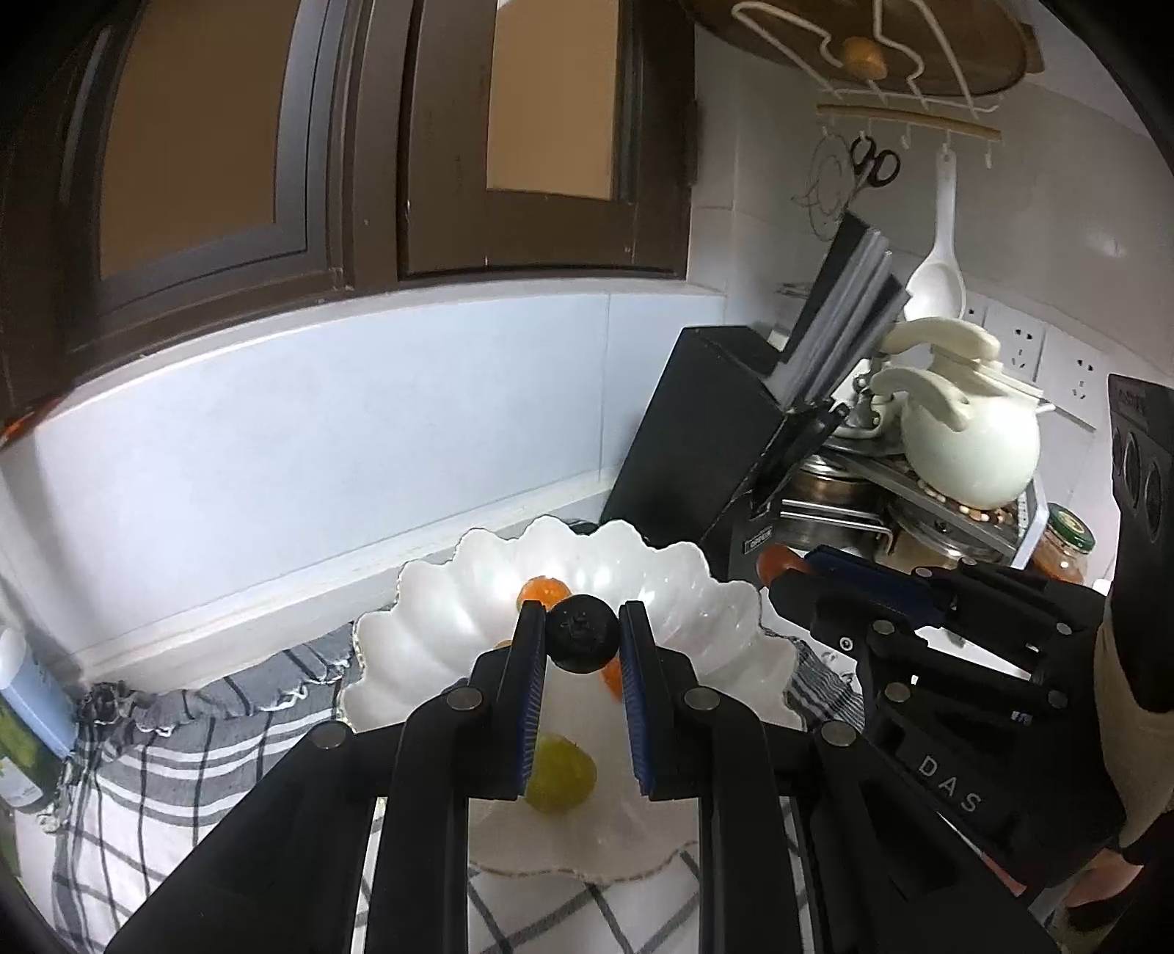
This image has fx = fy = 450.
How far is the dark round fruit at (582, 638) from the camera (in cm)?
12.4
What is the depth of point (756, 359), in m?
0.302
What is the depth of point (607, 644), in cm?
11.6
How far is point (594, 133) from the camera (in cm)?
37.7
